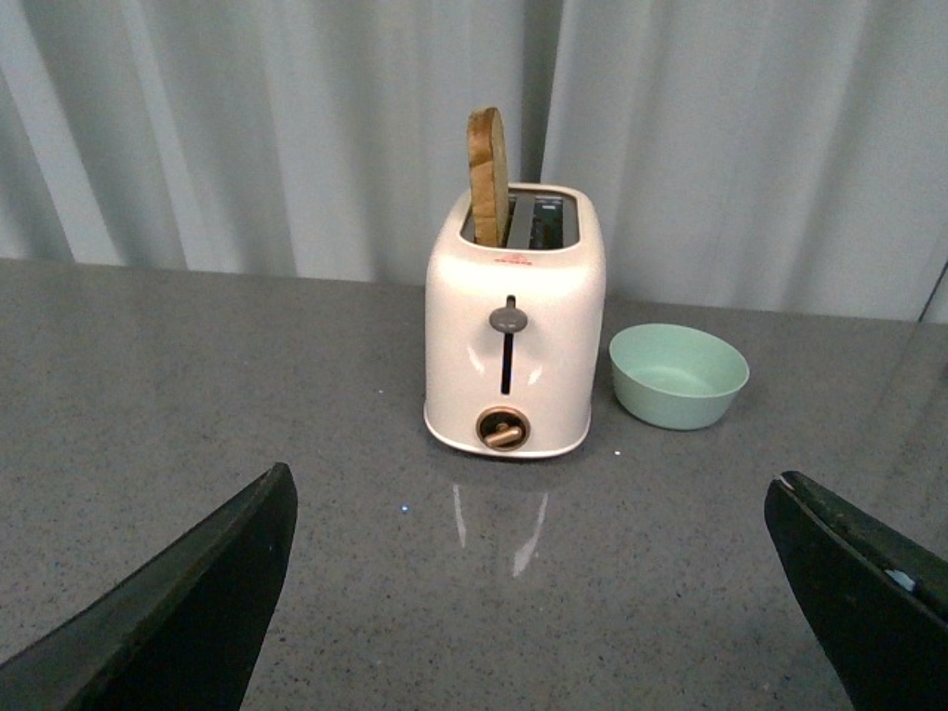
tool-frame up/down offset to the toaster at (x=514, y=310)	down: 8.7 cm
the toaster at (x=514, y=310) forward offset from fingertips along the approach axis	26.0 cm
